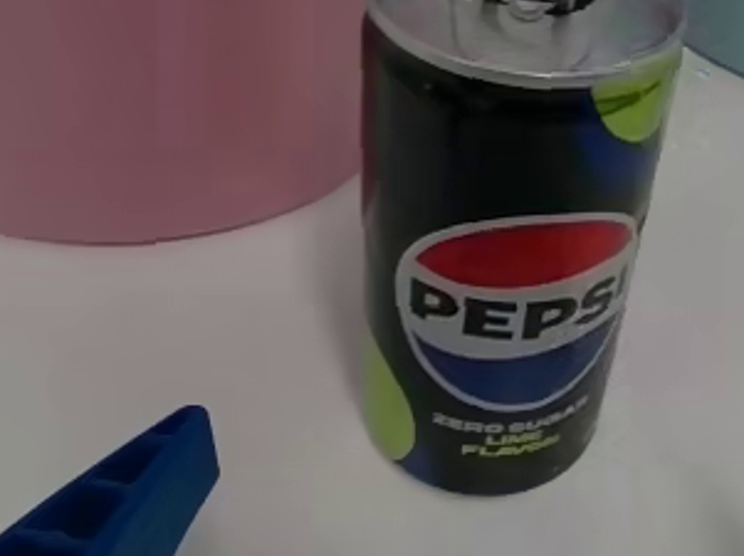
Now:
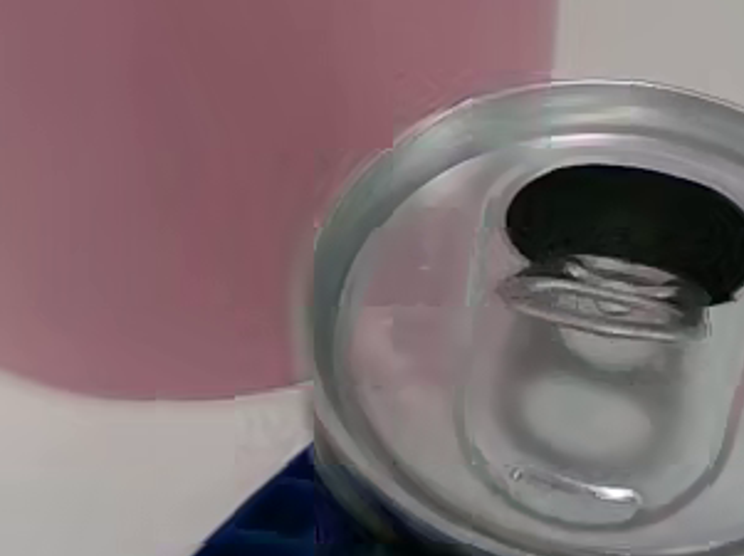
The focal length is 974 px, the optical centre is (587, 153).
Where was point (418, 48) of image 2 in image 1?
out of view
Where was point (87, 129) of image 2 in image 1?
[105, 5]
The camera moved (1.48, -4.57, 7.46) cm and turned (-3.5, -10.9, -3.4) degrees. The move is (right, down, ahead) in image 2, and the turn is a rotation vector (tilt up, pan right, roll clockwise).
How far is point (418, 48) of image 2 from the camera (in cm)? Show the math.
Same point in image 1: out of view, so can't triangulate
Depth ≈ 16.0 cm
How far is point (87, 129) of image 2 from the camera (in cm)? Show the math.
Same point in image 1: (105, 5)
Lens distortion: small
Corrected for the turn = (105, 5) rotated by (3.5, 10.9, 3.4) degrees = (325, -66)
Shift in x = 325 - 87 = 238 px
Pixels from centre = 325 - 587 = -262 px
Depth = (focal length * move right - pixels from centre * move ahead) / shift = (974 * 1.48 - (-262) * 7.46) / 238 = (1441.52 - (-1954.52)) / 238 = 3396.04 / 238 = 14.3 cm
